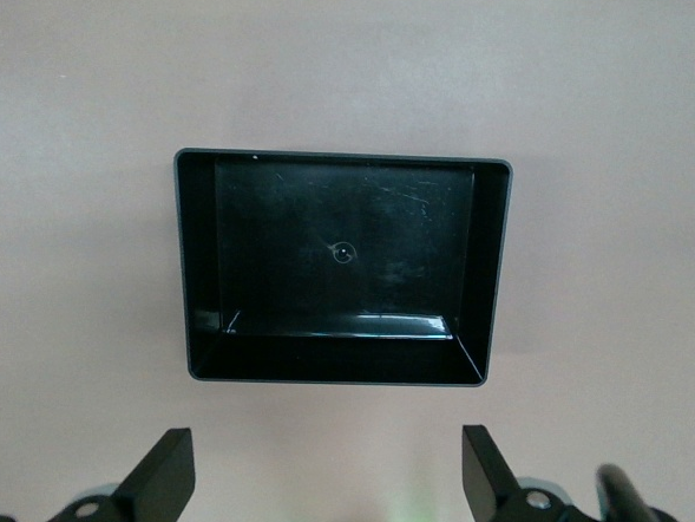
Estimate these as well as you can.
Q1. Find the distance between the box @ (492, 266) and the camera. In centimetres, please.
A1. Approx. 47.6 cm.

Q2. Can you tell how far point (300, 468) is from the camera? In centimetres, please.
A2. Approx. 63.0 cm.

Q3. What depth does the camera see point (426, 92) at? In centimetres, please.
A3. Approx. 50.5 cm.

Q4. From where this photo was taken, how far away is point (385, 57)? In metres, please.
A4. Approx. 0.496 m.

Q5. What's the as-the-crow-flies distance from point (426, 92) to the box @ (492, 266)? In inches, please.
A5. Approx. 8.1 in.

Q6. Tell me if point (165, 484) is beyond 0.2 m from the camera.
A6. No.

